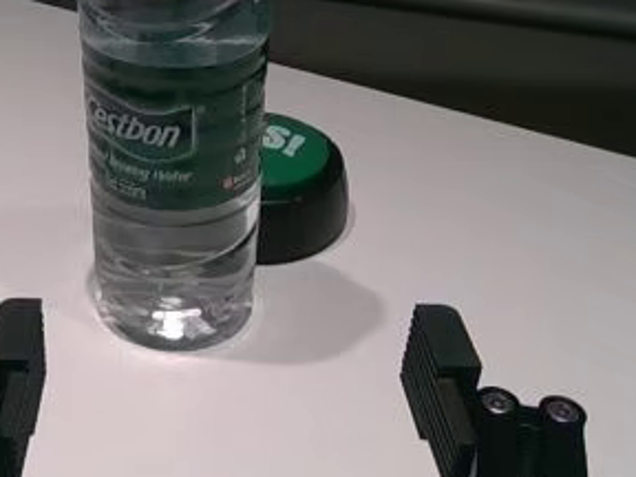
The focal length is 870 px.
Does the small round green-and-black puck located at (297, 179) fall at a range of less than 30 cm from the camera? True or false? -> false
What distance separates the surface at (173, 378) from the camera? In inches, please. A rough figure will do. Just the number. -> 13
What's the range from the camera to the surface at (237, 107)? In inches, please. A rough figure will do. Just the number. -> 11
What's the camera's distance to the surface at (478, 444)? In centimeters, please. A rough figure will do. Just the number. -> 14
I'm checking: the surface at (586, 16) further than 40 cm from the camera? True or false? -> true
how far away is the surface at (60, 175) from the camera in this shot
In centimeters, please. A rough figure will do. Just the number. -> 42
